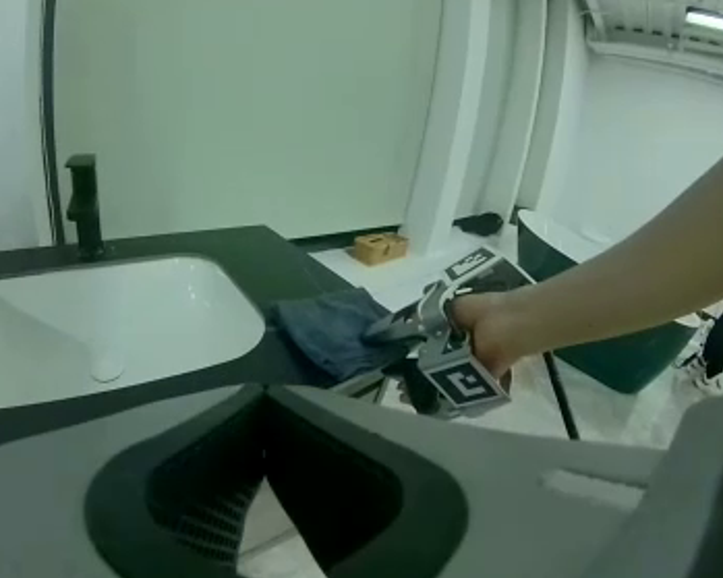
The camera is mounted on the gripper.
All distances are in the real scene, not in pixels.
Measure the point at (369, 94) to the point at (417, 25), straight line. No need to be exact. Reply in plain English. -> distance from the point at (369, 94) to the point at (417, 25) is roughly 41 cm
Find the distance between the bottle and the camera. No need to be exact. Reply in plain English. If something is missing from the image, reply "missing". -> missing
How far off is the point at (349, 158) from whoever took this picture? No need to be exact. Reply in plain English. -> Relative to the camera, the point at (349, 158) sits at a depth of 116 cm.
